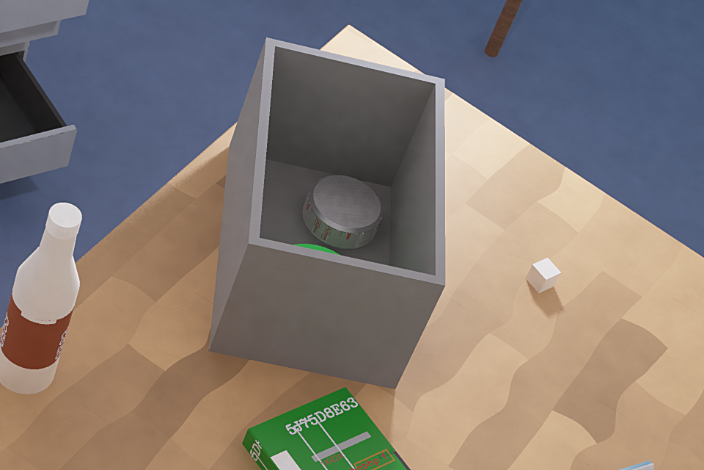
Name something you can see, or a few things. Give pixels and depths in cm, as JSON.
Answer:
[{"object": "bottle", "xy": [41, 306], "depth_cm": 191.0}]

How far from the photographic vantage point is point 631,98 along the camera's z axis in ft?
13.12

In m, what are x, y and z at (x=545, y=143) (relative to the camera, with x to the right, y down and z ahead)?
(0.361, -0.171, 3.840)

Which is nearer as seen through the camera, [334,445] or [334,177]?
[334,445]

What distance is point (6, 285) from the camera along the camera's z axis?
128.14 inches

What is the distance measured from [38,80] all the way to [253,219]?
1.65 meters

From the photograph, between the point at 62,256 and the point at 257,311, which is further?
the point at 257,311

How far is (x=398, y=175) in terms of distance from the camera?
2.31 meters

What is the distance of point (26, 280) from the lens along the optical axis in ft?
6.25

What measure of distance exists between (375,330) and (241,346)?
0.14m

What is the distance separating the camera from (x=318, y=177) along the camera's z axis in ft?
7.60

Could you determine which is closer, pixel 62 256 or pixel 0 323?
pixel 62 256

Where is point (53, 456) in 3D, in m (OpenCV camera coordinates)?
(-0.286, 0.212, 1.967)

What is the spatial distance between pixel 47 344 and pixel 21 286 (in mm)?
74

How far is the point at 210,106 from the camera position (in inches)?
143.91

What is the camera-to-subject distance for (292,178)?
230.3 cm

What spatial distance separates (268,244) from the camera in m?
1.99

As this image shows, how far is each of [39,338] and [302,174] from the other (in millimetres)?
469
